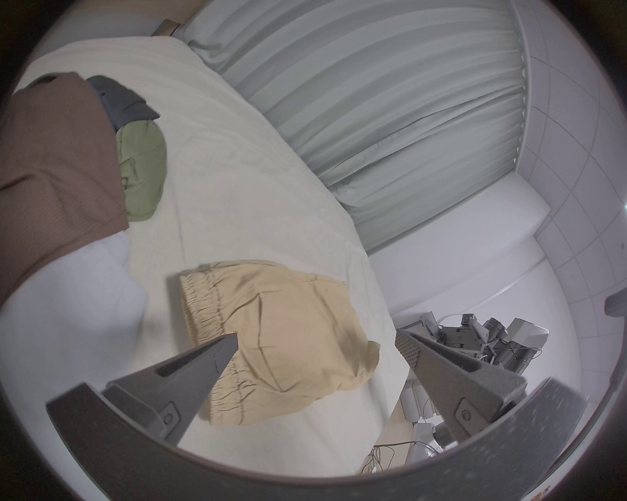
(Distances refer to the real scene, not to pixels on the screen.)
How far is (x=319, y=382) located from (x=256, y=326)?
135 mm

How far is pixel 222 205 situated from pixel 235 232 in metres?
0.054

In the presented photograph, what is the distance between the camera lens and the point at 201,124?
0.293m

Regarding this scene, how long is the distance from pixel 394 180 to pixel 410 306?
67.20 inches

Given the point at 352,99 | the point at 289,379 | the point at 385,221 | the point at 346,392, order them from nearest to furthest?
the point at 289,379 → the point at 346,392 → the point at 352,99 → the point at 385,221

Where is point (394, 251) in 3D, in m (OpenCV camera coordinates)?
(1.082, 0.010, 2.116)

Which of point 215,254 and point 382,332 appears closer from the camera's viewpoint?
point 215,254

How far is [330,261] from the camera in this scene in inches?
22.65

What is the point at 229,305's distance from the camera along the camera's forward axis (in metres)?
0.161

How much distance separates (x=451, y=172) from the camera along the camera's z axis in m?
1.348

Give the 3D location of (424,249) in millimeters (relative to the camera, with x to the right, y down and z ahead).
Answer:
(1418, -15, 1930)

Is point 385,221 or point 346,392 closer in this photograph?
point 346,392

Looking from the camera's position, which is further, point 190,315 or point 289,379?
point 289,379

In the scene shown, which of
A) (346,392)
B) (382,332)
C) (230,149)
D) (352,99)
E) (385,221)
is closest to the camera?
(346,392)

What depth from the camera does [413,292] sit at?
6.379 feet

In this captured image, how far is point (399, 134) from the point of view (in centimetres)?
102.6

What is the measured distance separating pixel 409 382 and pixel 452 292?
1.399 metres

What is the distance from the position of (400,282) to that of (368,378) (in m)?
1.974

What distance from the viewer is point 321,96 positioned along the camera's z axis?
794mm

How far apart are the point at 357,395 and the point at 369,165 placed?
1.501 m

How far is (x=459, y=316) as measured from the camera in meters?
1.865

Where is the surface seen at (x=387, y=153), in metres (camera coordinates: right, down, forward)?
(0.576, -0.755, 1.143)

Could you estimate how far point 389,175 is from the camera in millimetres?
1339
